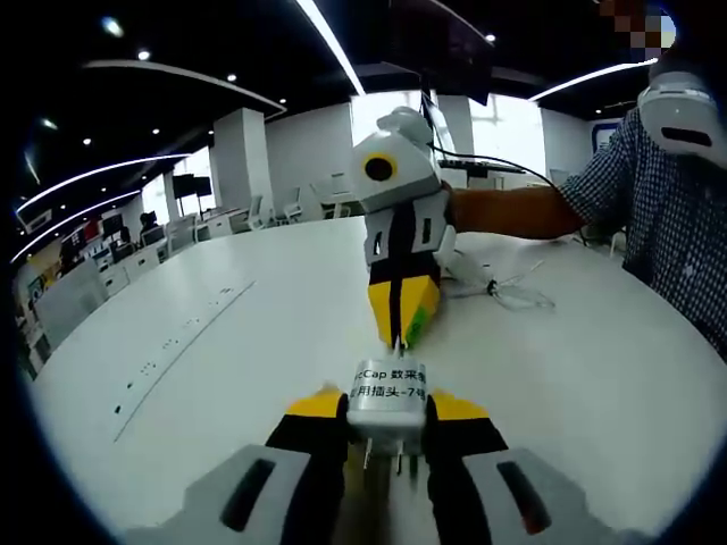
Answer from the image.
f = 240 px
the charger adapter at column 389, row 400 distance from lens = 9.0 centimetres.
pixel column 366, row 103 depth from viewpoint = 378.4 centimetres.
pixel column 558, row 432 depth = 8.6 centimetres.
the charger adapter at column 389, row 400 to pixel column 343, row 390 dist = 6.6 centimetres.
pixel column 559, row 408 compared to pixel column 300, row 248, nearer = Pixel column 559, row 408.
pixel column 343, row 390 camera depth = 14.5 centimetres.
pixel column 575, row 360 depth estimate = 12.9 centimetres.
pixel column 528, row 234 depth estimate = 33.2 centimetres.
